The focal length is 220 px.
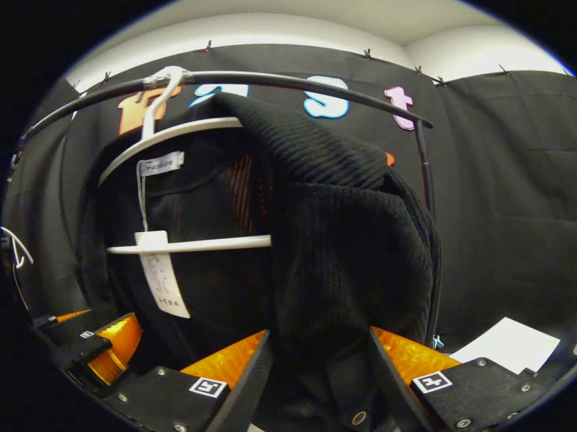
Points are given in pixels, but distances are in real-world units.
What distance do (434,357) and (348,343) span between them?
0.056 m

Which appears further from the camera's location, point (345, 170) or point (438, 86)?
point (438, 86)

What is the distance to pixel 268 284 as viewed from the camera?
0.429ft

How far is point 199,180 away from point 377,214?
115mm

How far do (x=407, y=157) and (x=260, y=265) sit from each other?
984 mm

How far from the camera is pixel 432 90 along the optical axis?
89.5 cm

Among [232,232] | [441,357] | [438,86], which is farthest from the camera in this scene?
[438,86]

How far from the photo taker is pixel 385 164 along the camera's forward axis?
101mm

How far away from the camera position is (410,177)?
866 mm

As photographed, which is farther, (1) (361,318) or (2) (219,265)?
(2) (219,265)

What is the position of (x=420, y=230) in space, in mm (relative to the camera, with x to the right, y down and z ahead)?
(68, 8, 97)

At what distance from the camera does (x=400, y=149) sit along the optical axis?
2.775 feet

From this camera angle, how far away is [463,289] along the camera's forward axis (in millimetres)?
893

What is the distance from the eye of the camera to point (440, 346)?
0.917m

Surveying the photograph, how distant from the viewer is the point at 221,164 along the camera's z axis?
0.133 m

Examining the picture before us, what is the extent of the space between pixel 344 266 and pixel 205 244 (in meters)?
0.091

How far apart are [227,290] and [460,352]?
0.885m

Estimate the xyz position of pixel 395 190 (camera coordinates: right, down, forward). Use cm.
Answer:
(5.4, -1.6, 9.9)

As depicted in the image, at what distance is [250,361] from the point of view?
0.080m

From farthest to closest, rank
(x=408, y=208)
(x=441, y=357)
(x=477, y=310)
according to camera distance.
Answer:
(x=477, y=310) → (x=408, y=208) → (x=441, y=357)

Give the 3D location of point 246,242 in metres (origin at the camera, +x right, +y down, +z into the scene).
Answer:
(-0.025, 0.018, 0.126)

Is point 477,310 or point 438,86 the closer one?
point 477,310

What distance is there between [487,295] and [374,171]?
1359mm
